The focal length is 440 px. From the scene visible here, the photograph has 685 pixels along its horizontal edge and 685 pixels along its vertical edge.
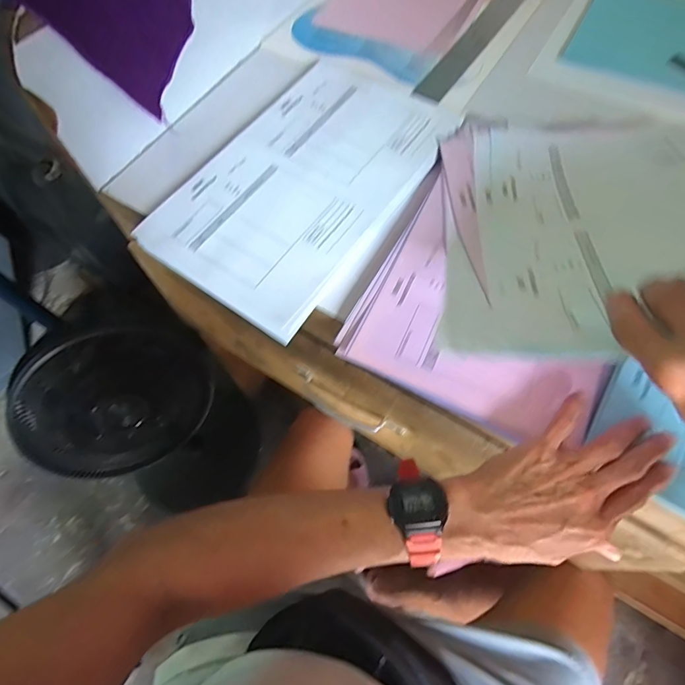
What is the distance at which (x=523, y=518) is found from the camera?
319mm

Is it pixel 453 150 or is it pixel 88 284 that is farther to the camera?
pixel 88 284

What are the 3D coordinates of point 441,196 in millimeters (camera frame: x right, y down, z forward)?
(110, -162, 493)

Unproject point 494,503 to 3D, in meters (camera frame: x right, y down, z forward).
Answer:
(0.111, 0.118, 0.324)

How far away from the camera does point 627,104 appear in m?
0.588

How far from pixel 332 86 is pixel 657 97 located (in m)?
0.426

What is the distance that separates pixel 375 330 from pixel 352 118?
0.302 metres

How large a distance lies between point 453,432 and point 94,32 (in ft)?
1.829

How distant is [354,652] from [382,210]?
1.458 feet

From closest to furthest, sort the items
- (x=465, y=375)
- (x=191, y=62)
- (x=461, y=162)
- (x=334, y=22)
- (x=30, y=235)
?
(x=465, y=375), (x=461, y=162), (x=191, y=62), (x=334, y=22), (x=30, y=235)

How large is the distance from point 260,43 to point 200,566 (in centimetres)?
69.4

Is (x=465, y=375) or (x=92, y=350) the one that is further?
(x=92, y=350)

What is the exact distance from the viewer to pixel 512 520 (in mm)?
320

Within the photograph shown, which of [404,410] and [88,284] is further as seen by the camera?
[88,284]

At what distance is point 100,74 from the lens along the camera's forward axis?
474 millimetres

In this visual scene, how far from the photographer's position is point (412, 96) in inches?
23.10

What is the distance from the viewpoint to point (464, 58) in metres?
0.623

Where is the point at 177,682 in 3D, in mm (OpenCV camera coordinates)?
(-170, 350, 458)

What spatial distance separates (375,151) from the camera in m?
0.531

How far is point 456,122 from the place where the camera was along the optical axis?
1.801 ft

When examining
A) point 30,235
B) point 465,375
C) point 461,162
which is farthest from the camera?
point 30,235

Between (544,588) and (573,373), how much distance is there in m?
0.409

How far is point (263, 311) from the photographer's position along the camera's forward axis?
0.437 metres
